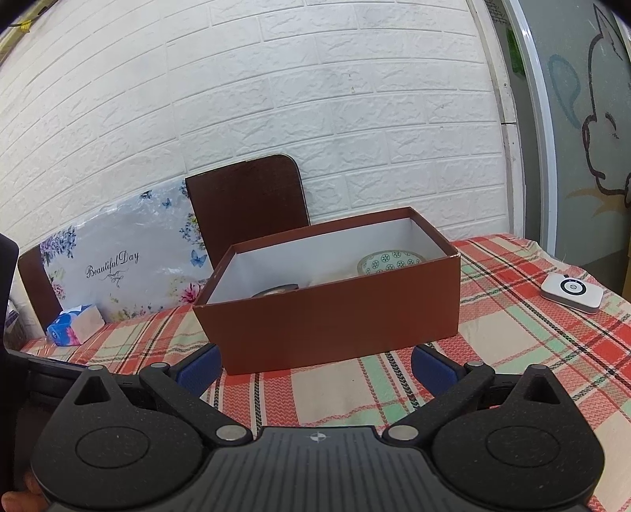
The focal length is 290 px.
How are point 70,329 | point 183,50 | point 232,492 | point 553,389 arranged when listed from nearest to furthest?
1. point 232,492
2. point 553,389
3. point 183,50
4. point 70,329

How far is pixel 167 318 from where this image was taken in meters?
0.513

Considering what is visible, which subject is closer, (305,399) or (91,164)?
(305,399)

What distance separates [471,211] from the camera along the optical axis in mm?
591

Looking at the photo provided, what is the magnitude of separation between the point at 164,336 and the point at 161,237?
0.203 meters

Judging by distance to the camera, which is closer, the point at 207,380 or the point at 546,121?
the point at 207,380

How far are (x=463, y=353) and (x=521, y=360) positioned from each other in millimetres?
68

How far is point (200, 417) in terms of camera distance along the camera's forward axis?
0.061 metres

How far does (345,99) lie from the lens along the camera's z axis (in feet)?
1.600

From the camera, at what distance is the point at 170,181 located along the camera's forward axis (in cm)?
50.7

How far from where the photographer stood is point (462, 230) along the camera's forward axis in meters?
0.608

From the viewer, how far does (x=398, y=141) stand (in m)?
0.526

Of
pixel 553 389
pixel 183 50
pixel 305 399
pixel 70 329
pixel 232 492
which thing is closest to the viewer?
pixel 232 492

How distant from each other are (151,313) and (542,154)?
1.011m

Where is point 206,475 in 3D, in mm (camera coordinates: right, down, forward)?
(-21, 36, 41)

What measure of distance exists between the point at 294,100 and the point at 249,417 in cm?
52.4

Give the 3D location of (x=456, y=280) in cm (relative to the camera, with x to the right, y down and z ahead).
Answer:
(14.1, 0.3, 27.8)

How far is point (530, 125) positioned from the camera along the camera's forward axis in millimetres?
521

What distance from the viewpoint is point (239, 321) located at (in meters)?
0.297

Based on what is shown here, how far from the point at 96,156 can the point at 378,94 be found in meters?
0.617

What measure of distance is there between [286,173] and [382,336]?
1.151 feet

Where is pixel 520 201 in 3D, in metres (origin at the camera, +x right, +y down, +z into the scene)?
(0.486, -0.183, 0.571)

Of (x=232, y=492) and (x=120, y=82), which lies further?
(x=120, y=82)
